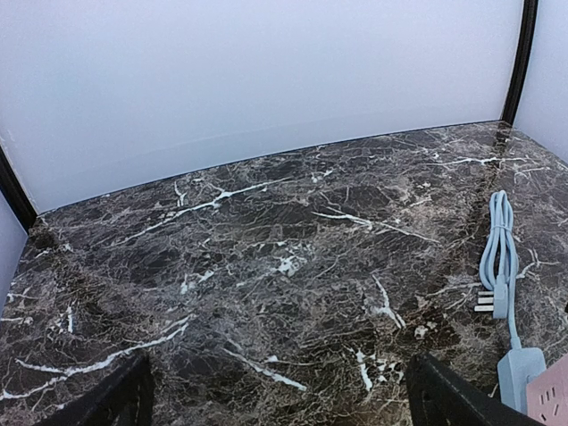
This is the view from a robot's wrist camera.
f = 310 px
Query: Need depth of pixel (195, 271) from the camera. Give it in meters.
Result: ~0.338 meters
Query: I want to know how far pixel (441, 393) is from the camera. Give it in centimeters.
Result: ~7.0 centimeters
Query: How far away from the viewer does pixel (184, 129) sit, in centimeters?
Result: ~47.8 centimeters
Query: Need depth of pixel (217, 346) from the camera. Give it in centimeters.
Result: ~26.6 centimeters
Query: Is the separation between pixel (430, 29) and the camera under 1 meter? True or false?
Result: true
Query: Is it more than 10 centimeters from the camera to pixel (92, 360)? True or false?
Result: true
